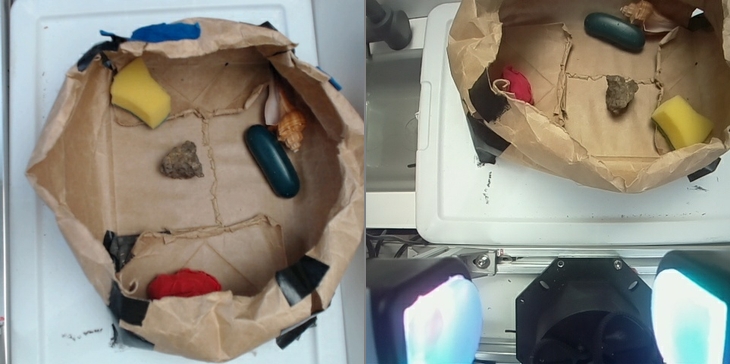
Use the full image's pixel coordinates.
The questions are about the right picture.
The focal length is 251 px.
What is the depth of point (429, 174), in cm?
28.1
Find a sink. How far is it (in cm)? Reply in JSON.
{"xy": [368, 129], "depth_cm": 37.2}
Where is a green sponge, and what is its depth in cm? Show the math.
Pixel: (682, 121)
Edges: (666, 135), (696, 112)
Apparent size = sqrt((696 - 666)^2 + (135 - 112)^2) = 38 px
Real size ≈ 3.6 cm
Depth = focal length * real size / apparent size = 251 * 3.6 / 38 = 23.8 cm
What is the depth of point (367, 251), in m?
0.303
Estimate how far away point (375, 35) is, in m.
0.287
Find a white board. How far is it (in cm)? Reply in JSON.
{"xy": [589, 213], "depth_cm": 27.5}
